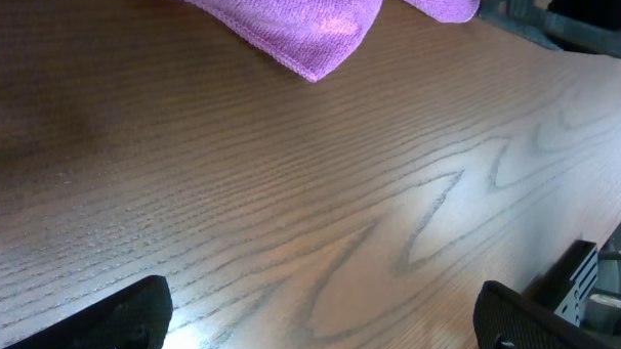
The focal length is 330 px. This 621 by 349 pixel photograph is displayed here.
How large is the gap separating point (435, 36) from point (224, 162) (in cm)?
19.3

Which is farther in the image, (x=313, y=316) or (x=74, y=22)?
(x=313, y=316)

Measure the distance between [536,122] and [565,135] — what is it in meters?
0.089

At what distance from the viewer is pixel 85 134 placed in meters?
0.137

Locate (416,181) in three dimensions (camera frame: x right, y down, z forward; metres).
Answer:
(0.083, 0.006, 0.257)

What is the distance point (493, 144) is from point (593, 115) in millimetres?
284

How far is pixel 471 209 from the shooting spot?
30.5 centimetres

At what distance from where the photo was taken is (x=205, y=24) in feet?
0.525

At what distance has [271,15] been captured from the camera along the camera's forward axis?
15.8 cm

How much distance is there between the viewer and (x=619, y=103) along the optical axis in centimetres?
53.2

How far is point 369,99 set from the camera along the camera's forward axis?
223 mm

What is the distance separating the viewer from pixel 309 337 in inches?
8.28

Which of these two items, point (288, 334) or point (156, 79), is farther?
point (288, 334)

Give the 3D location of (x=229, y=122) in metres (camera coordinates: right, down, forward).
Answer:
(-0.041, -0.026, 0.170)

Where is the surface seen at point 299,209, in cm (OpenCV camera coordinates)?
(-0.6, 2.1, 19.8)

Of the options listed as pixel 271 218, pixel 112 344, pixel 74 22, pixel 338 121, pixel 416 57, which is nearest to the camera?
pixel 112 344

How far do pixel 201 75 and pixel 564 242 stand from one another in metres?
0.510

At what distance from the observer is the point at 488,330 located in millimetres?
86

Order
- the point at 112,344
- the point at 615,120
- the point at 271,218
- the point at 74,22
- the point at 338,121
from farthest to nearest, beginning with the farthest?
1. the point at 615,120
2. the point at 338,121
3. the point at 271,218
4. the point at 74,22
5. the point at 112,344

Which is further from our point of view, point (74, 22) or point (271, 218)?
point (271, 218)

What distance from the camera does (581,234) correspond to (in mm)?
480

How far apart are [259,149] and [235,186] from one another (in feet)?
0.078

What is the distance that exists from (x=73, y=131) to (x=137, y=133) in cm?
2.3
